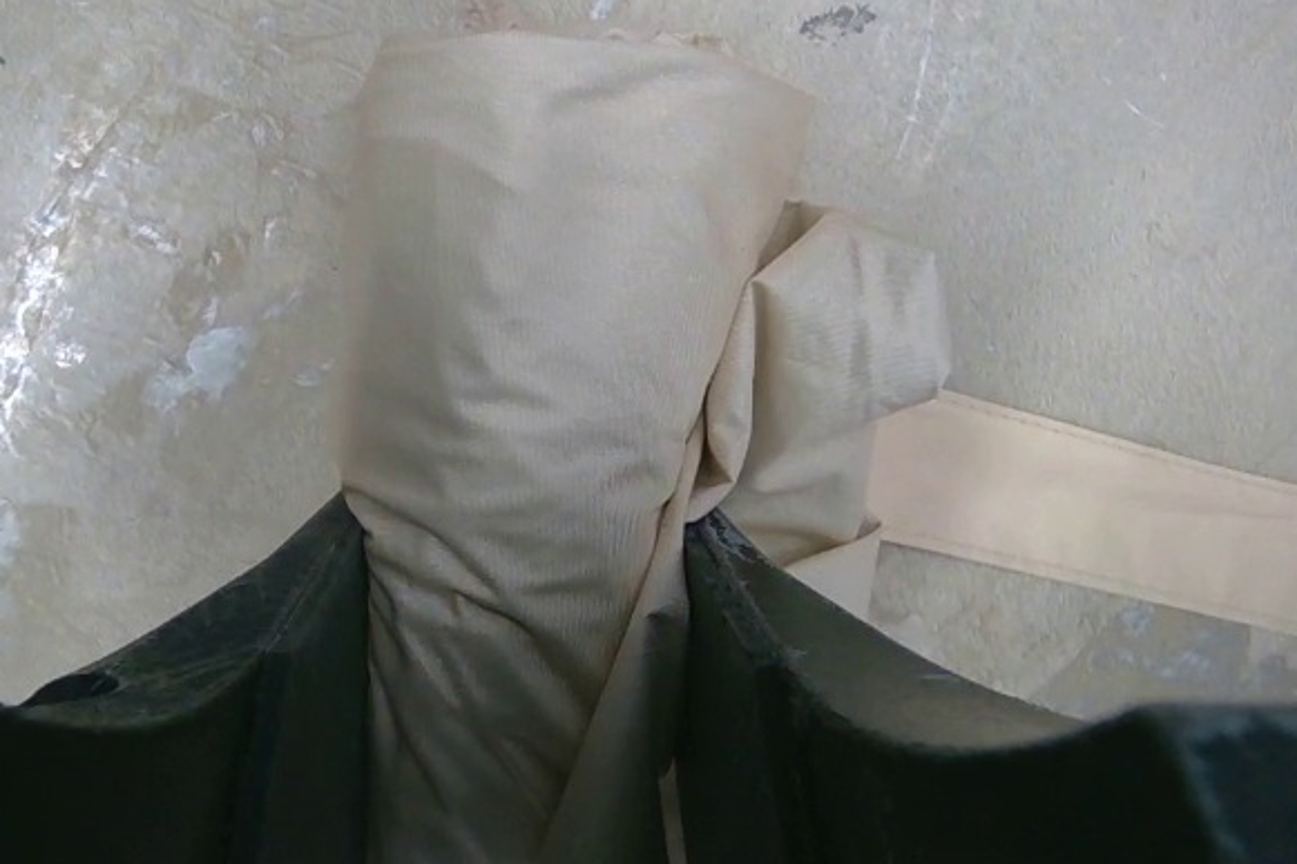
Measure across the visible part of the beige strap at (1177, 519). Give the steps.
Physical span ≈ 2.9 cm
Edges: (1158, 601), (1191, 460)
Span in the image = sqrt((1191 - 1158)^2 + (601 - 460)^2) = 145 px
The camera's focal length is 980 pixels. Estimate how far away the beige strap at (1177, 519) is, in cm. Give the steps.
Distance from the camera = focal length * physical span / span in the image = 980 * 2.9 / 145 = 19.6 cm
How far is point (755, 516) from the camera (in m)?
0.141
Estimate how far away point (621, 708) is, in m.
0.115
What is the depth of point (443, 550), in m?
0.114
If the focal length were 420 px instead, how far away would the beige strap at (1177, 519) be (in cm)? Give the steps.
Distance from the camera = focal length * physical span / span in the image = 420 * 2.9 / 145 = 8.4 cm
